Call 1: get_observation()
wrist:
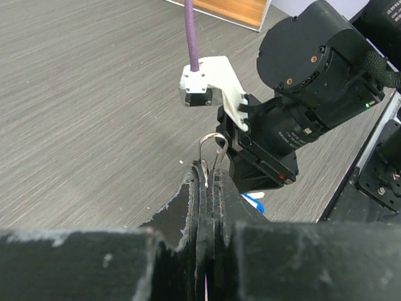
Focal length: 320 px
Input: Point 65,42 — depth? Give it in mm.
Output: 525 mm.
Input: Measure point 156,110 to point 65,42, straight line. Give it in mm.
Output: 203 mm.
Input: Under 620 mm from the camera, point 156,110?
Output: Yes.
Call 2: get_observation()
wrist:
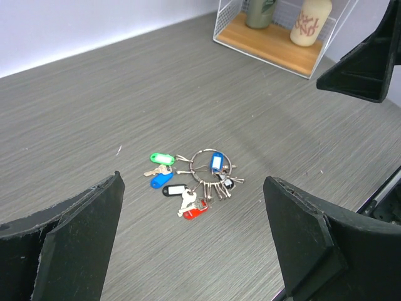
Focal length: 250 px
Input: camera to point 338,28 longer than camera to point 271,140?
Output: Yes.
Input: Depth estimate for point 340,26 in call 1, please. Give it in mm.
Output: 200 mm.
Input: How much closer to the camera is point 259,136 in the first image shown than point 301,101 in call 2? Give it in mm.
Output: 325 mm.
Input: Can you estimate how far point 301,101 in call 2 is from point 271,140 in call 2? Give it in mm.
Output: 167 mm.
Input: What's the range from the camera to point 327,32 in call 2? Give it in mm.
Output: 742 mm.
